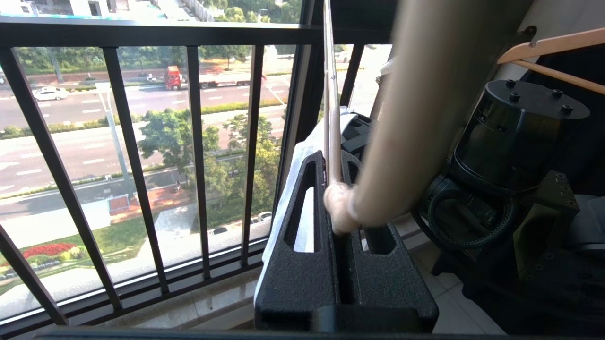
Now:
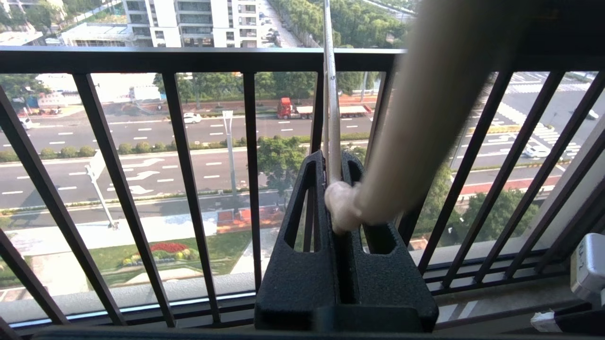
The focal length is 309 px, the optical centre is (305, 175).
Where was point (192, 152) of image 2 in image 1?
[58, 135]
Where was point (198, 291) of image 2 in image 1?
[92, 285]
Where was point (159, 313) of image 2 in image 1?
[45, 317]
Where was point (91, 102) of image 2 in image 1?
out of view
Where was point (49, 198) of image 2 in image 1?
out of view
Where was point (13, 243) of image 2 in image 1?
out of view
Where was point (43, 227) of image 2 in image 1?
out of view
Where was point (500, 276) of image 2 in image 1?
hidden
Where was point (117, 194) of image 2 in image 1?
out of view
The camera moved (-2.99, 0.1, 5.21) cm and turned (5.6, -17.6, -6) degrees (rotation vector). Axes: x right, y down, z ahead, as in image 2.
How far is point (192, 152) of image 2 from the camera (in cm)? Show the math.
Match in image 1: (58, 135)
Lens distortion: small
Corrected for the turn = (58, 135) rotated by (-5.6, 17.6, 6) degrees = (190, 153)
Disparity in x = 190 - 192 = -2 px, too small to triangulate
Depth by eye ≈ 53.6 cm
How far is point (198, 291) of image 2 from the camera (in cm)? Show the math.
Match in image 1: (92, 285)
Lens distortion: small
Corrected for the turn = (92, 285) rotated by (-5.6, 17.6, 6) degrees = (196, 285)
Disparity in y = 285 - 291 = -6 px, too small to triangulate
Depth by eye ≈ 77.7 cm
